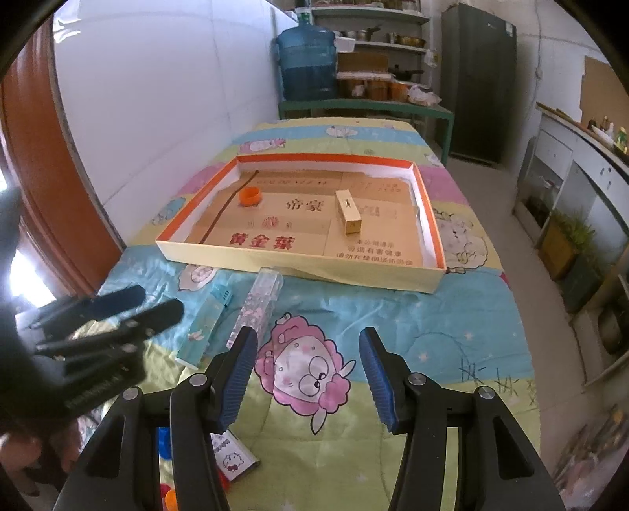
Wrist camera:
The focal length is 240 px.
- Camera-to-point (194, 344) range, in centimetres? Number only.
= 17.7
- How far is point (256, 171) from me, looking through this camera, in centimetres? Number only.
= 39.5
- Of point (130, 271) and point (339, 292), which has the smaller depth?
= point (339, 292)
